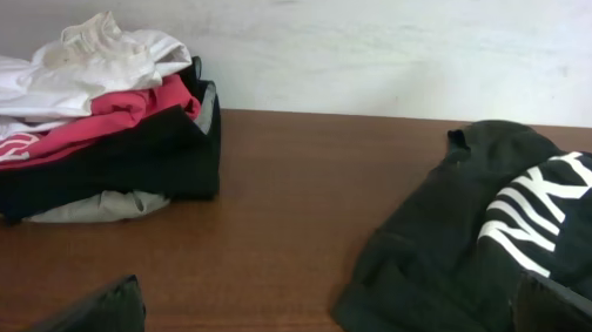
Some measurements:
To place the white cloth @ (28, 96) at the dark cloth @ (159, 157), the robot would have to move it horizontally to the right in the image.
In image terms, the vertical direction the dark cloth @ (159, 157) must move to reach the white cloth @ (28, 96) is up.
